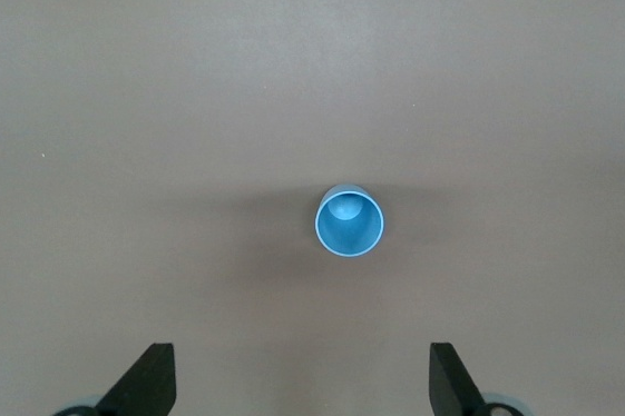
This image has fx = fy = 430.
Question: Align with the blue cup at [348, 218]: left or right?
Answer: Right, as far as I can tell.

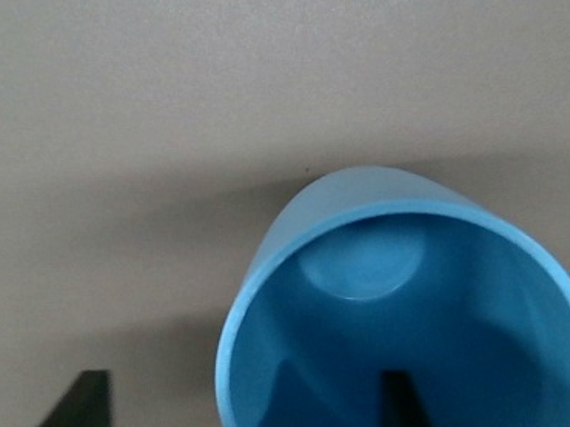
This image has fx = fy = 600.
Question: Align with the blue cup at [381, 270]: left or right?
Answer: Right, as far as I can tell.

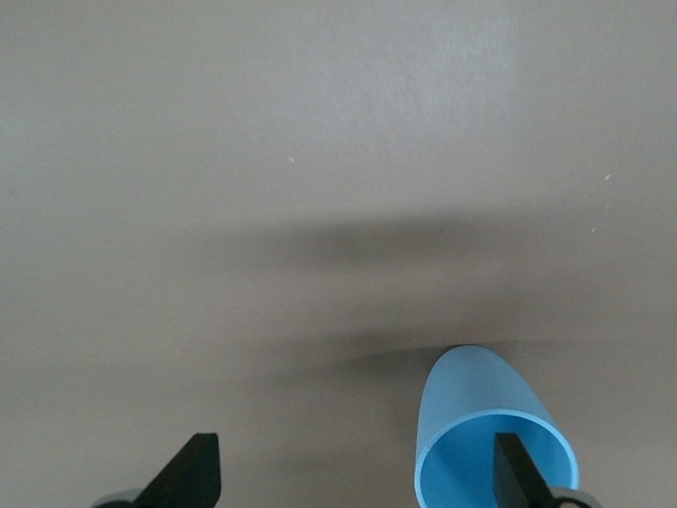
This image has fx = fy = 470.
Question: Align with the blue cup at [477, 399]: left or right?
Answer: Right, as far as I can tell.

